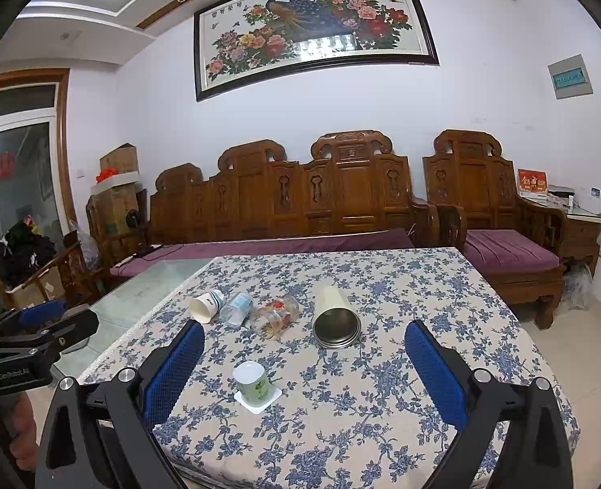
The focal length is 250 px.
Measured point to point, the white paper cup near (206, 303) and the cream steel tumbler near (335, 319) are 31.5cm apart.
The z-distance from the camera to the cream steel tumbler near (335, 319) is 46.9cm.
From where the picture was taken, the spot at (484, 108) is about 115.7cm away.
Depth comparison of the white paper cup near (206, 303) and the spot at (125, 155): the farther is the spot at (125, 155).
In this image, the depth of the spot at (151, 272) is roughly 100.5cm.
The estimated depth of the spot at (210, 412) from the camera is 31.1cm.
